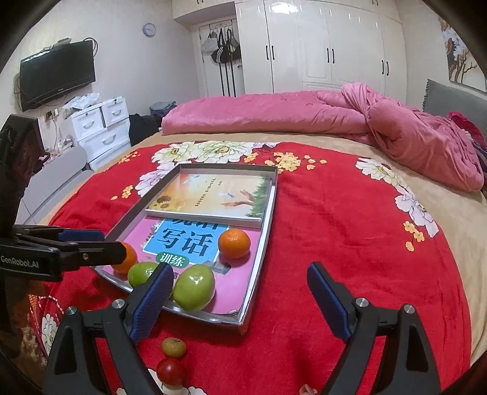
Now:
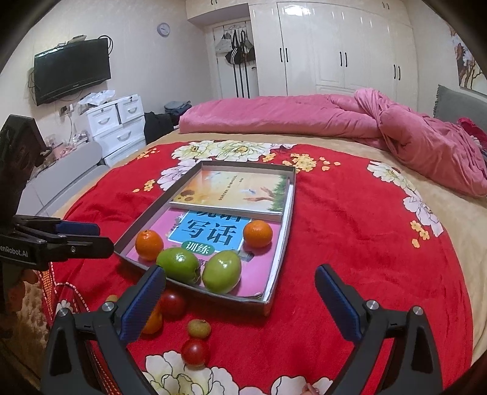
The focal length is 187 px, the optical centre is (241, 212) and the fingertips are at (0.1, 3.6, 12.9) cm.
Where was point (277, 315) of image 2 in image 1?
[255, 332]
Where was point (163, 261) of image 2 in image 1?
[133, 277]
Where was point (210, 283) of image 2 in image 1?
[181, 301]
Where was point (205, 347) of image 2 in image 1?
[180, 367]
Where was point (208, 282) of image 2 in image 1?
[179, 299]
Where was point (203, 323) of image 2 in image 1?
[177, 342]
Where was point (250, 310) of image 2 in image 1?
[225, 330]
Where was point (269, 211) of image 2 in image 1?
[247, 217]
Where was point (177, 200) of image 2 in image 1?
[153, 207]
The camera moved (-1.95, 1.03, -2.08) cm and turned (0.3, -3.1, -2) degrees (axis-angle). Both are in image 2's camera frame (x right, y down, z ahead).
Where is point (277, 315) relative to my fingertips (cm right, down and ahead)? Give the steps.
Same point in image 1: (255, 332)
Lens distortion: too large to triangulate
Depth by eye ≈ 17.1 cm
Right of the camera ≈ 3.7 cm
Down from the camera ≈ 10.8 cm
Offset = (right, down, depth) - fingertips = (3.7, 10.8, 17.1) - (0.1, 3.6, 12.9) = (3.6, 7.2, 4.2) cm
If I closed now, would that point be between the fingertips? no
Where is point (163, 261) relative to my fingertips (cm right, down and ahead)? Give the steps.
Same point in image 1: (133, 277)
Lens distortion: too large to triangulate
Depth by eye ≈ 19.3 cm
Right of the camera ≈ -8.8 cm
Down from the camera ≈ 5.5 cm
Offset = (right, down, depth) - fingertips = (-8.8, 5.5, 19.3) - (0.1, 3.6, 12.9) = (-8.9, 1.9, 6.4) cm
If I closed now, would that point be between the fingertips? no
